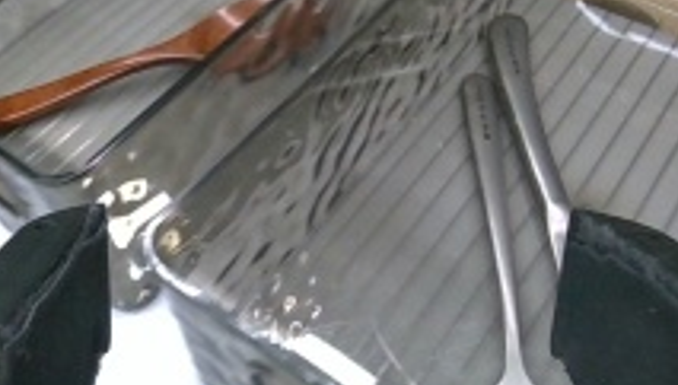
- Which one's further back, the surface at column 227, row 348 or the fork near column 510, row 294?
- the fork near column 510, row 294
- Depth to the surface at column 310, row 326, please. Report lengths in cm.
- 22.9 cm
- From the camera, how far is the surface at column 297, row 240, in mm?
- 241 mm
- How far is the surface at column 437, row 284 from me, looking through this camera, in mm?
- 239 mm
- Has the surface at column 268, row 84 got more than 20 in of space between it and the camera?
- no
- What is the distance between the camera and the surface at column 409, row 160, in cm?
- 27.1 cm
